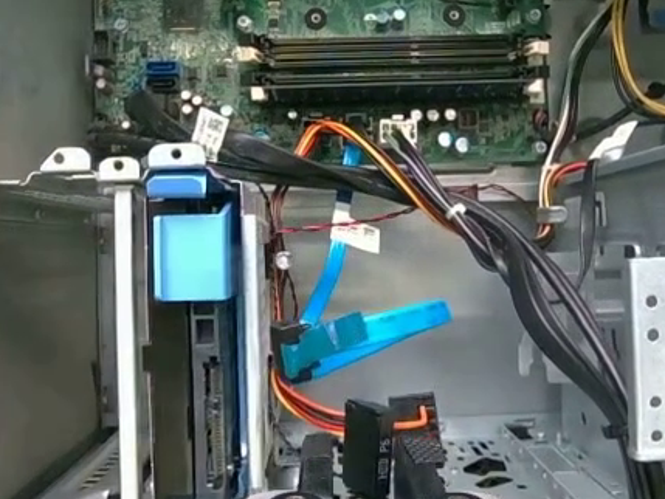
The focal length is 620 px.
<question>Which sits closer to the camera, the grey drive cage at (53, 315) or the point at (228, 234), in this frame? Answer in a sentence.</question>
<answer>The point at (228, 234) is nearer.</answer>
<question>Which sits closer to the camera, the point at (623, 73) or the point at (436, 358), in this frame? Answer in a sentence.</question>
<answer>The point at (623, 73) is nearer.</answer>
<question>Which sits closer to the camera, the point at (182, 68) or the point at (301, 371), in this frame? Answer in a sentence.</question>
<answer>The point at (301, 371) is nearer.</answer>
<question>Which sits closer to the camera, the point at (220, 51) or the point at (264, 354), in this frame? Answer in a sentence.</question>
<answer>The point at (264, 354) is nearer.</answer>
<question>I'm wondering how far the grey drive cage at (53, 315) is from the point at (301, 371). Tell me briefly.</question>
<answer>0.120 metres</answer>
